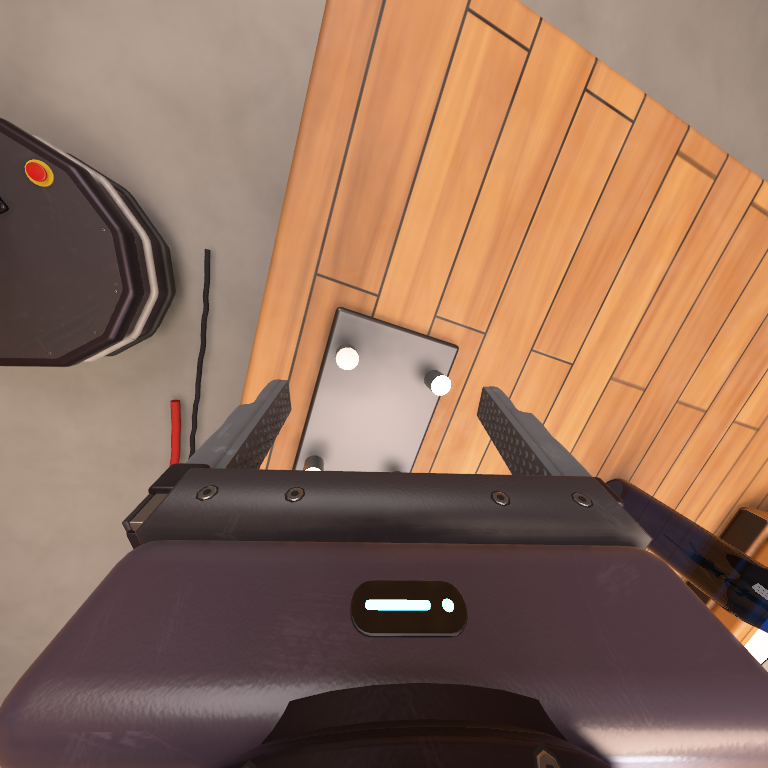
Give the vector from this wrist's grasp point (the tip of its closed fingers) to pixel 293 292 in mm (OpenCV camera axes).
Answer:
(-82, -90, 87)

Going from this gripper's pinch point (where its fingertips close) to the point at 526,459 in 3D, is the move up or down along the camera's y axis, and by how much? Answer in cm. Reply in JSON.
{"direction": "down", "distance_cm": 2.2}

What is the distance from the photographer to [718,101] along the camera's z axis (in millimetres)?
1029

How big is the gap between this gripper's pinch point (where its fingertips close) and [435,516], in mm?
103

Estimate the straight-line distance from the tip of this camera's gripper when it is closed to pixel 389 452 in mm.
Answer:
156

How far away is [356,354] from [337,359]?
17 millimetres

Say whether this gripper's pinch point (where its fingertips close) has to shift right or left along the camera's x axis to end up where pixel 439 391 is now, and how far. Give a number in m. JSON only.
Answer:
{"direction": "right", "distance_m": 0.052}

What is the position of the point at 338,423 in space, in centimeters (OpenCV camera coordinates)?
(-4.6, 4.0, 28.5)

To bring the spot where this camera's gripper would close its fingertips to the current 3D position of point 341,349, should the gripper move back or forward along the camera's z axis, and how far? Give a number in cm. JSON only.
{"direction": "forward", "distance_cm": 7.5}

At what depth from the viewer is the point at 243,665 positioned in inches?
1.54

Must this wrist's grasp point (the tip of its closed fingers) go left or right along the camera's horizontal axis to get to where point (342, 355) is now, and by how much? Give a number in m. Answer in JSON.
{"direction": "left", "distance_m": 0.037}

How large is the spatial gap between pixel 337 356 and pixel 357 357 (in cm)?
1.7

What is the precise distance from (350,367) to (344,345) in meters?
0.022

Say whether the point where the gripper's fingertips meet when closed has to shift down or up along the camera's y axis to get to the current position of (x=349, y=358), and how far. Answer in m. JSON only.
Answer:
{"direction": "up", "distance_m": 0.030}

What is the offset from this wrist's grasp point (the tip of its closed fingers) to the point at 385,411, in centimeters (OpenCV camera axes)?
(0.0, 2.0, 12.6)

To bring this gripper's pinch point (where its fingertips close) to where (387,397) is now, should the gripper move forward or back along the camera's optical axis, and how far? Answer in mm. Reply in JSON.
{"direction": "forward", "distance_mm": 122}

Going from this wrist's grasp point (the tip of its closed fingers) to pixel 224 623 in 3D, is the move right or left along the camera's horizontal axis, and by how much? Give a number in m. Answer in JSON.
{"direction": "left", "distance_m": 0.026}

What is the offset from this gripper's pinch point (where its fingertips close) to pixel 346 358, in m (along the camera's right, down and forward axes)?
(-0.034, -0.030, 0.078)

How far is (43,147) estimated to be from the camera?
571 mm

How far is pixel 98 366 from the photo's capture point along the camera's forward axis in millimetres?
926
